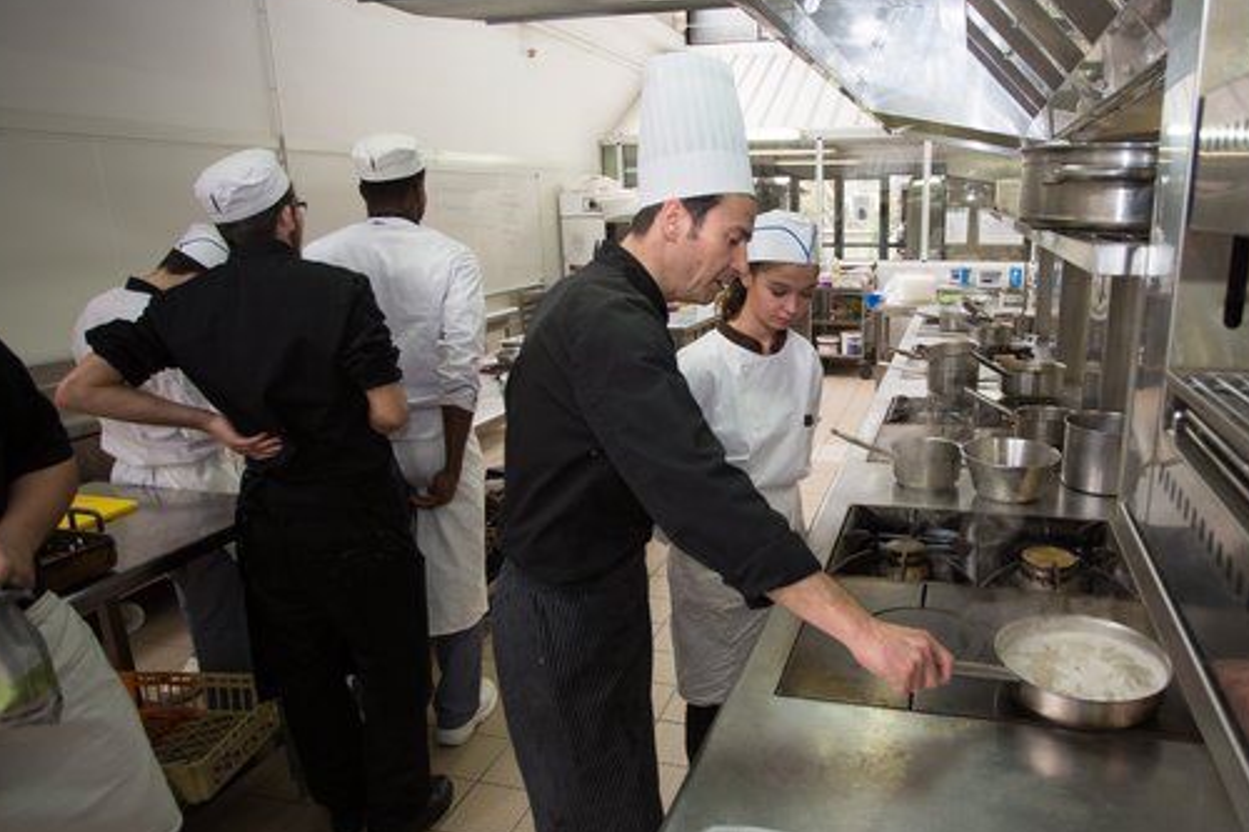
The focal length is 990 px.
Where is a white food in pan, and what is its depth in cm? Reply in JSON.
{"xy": [1087, 665], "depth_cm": 167.7}
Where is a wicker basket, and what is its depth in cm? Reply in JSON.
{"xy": [201, 725], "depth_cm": 256.3}
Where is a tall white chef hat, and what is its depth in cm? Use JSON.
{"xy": [690, 131], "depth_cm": 188.3}
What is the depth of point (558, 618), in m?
1.840
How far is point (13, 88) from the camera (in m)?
3.303
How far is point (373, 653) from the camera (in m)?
2.481
